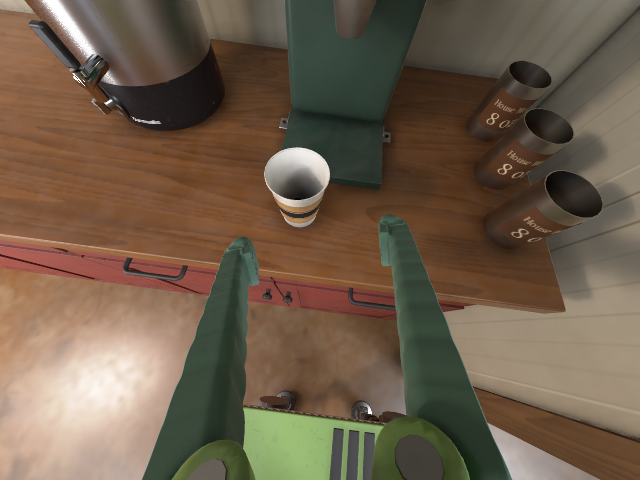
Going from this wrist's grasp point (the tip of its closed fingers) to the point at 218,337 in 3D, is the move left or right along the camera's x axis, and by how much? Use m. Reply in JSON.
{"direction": "left", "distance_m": 0.041}

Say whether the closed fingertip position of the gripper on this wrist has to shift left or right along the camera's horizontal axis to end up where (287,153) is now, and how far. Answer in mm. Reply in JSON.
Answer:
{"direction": "left", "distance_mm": 44}

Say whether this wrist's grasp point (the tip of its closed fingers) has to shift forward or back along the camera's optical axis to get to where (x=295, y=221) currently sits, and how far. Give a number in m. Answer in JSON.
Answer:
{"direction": "forward", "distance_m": 0.139}

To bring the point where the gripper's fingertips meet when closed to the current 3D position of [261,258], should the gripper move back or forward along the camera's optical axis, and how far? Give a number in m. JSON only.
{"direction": "forward", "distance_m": 0.143}

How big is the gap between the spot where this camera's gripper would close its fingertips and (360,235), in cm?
18.6

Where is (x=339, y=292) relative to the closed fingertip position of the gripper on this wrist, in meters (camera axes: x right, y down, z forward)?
(0.053, 0.129, 0.341)

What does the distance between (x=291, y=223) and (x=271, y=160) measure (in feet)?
0.369

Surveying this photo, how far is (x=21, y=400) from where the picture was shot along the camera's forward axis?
999mm

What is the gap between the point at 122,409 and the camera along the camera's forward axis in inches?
39.65

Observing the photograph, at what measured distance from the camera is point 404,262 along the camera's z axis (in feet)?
0.453

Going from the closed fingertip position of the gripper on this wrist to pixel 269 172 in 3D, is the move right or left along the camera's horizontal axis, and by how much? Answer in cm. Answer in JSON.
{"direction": "left", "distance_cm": 6.9}

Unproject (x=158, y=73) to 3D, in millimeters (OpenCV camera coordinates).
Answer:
(-267, -275, 373)

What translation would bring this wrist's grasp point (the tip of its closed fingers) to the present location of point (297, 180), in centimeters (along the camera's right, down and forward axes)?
(-3.5, -10.5, 14.7)

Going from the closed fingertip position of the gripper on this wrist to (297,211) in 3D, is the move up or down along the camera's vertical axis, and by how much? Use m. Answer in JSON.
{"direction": "up", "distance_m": 0.047}

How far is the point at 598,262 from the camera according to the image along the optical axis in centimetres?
46.1

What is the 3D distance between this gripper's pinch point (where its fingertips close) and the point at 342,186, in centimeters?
23.9

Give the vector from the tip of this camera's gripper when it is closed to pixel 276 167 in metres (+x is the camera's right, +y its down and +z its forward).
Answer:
(-0.061, -0.112, 0.100)

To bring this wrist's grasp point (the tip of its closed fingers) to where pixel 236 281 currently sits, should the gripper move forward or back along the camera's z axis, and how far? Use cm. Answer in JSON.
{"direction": "back", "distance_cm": 8.3}

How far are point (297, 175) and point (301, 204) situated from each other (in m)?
0.084

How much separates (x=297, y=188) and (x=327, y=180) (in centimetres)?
10.0
